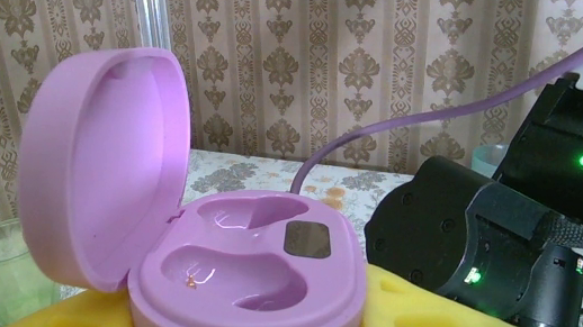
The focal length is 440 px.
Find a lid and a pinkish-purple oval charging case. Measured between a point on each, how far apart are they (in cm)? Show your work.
Lid: pixel (106, 136), depth ≈ 8.8 cm
Pinkish-purple oval charging case: pixel (245, 280), depth ≈ 8.3 cm
Gap across the image ≈ 3.9 cm
Depth gap = 8.8 − 8.3 = 0.5 cm
Total distance = √(gap across the image² + depth gap²) = √(3.9² + 0.5²) = 3.9 cm
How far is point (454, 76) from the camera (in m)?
0.678
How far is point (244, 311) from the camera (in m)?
0.068
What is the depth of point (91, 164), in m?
0.082
